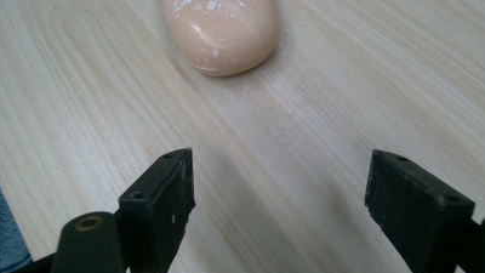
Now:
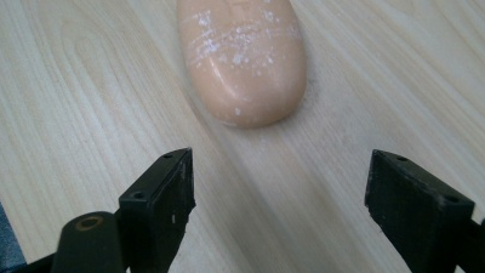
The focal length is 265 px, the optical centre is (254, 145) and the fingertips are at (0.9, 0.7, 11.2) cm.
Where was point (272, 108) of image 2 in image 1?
[247, 48]
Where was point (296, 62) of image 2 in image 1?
[266, 5]
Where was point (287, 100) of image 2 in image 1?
[262, 39]
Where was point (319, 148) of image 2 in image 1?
[299, 90]
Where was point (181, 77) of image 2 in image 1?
[164, 42]
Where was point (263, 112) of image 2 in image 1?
[240, 51]
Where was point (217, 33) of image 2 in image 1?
out of view
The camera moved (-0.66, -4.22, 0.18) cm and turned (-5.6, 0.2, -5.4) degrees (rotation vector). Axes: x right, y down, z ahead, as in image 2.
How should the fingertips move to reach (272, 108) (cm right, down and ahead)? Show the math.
In image 1: (247, 48)
Lens distortion: small
With the camera's turn undone = (247, 48) rotated by (5.6, -0.2, 5.4) degrees = (257, 17)
Parallax in y = 17 - 108 = -91 px
Pixels from centre = 17 - 145 = -128 px
Depth = (focal length · move down - pixels from centre · move ahead) / parallax = (265 · (-4.22) - (-128) · 0.18) / (-91) = (-1118.3 - (-23.04)) / (-91) = -1095.26 / (-91) = 12.0 cm
Right of the camera = (x - centre x) · depth / focal length = (272 - 254) · 12.0 / 265 = 0.8 cm
Down from the camera = (y - centre y) · depth / focal length = (108 - 145) · 12.0 / 265 = -1.7 cm
Offset = (right, down, depth) - fingertips = (0.8, -1.7, 12.0) - (0.9, 0.7, 11.2) = (-0.1, -2.4, 0.8) cm
Would the fingertips close on that exact spot? no
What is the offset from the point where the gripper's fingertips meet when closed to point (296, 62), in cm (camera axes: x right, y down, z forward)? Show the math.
In image 1: (266, 5)
Lens distortion: small
With the camera's turn undone = (266, 5) rotated by (5.6, -0.2, 5.4) degrees = (281, -28)
Parallax in y = -28 - 62 = -90 px
Pixels from centre = -28 - 145 = -173 px
Depth = (focal length · move down - pixels from centre · move ahead) / parallax = (265 · (-4.22) - (-173) · 0.18) / (-90) = (-1118.3 - (-31.14)) / (-90) = -1087.16 / (-90) = 12.1 cm
Right of the camera = (x - centre x) · depth / focal length = (296 - 254) · 12.1 / 265 = 1.9 cm
Down from the camera = (y - centre y) · depth / focal length = (62 - 145) · 12.1 / 265 = -3.8 cm
Offset = (right, down, depth) - fingertips = (1.9, -3.8, 12.1) - (0.9, 0.7, 11.2) = (1.0, -4.5, 0.9) cm
Would the fingertips close on that exact spot? no
